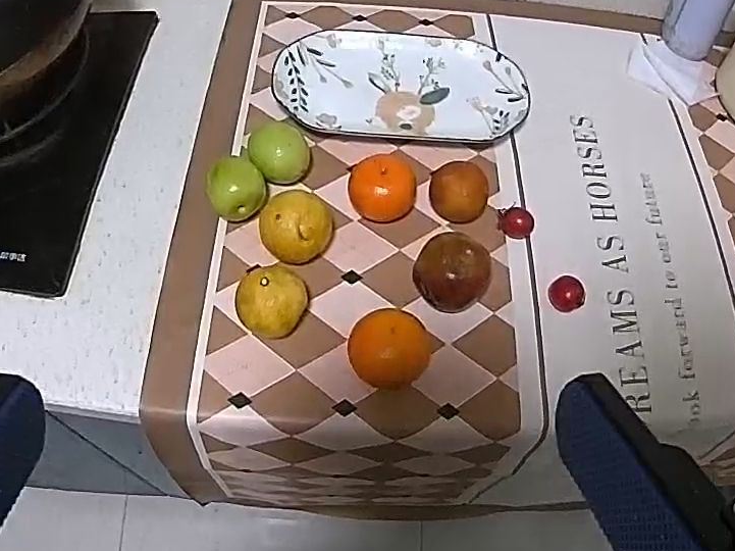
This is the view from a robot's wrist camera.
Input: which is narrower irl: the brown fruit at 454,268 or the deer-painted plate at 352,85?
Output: the brown fruit
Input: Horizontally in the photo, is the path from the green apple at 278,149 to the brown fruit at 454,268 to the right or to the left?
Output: right
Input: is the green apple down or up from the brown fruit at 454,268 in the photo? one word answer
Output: up
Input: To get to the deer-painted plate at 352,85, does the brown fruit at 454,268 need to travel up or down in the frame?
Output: up
